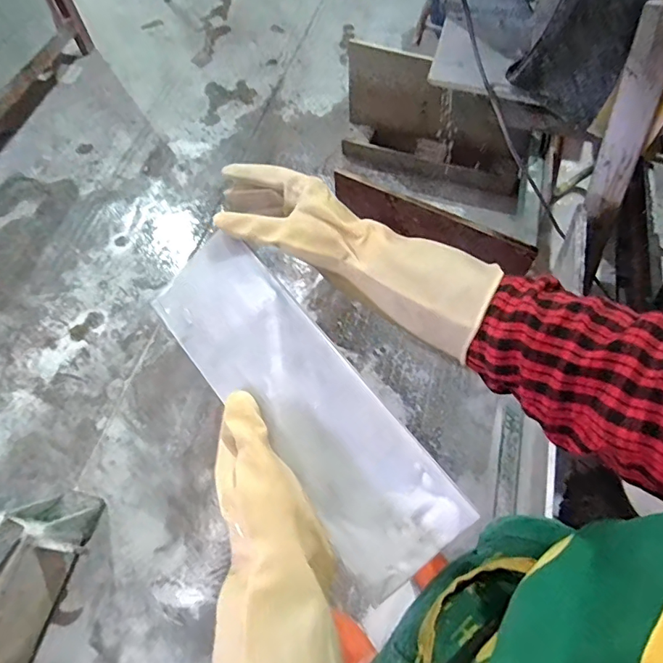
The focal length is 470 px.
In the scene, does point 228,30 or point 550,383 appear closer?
point 550,383

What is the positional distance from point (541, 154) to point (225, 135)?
1.122 metres

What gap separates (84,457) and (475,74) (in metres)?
1.278

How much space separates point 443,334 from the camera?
346 millimetres

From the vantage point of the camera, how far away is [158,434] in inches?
50.72

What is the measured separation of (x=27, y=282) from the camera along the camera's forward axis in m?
1.489

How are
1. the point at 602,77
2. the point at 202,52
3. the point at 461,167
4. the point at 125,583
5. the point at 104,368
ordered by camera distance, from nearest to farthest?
the point at 602,77 → the point at 125,583 → the point at 104,368 → the point at 461,167 → the point at 202,52

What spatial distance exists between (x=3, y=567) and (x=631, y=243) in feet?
4.591

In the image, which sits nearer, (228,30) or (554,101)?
(554,101)

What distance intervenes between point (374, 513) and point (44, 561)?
100.6 centimetres

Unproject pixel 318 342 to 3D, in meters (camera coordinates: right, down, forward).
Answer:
(-0.008, 0.007, 0.356)

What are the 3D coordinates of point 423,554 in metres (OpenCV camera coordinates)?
(0.064, 0.151, 0.321)

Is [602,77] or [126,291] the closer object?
[602,77]

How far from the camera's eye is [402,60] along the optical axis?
137.2cm

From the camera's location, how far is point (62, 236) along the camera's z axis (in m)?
1.559

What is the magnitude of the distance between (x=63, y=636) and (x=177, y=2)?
7.373 feet

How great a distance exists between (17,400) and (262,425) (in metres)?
1.263

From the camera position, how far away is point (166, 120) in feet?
5.734

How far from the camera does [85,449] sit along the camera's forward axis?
4.192ft

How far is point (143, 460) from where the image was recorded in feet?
4.136

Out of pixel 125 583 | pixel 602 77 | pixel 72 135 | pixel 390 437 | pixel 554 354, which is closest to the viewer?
pixel 554 354

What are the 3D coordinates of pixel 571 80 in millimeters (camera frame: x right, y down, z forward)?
(415, -435, 751)

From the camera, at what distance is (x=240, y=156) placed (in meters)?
1.703
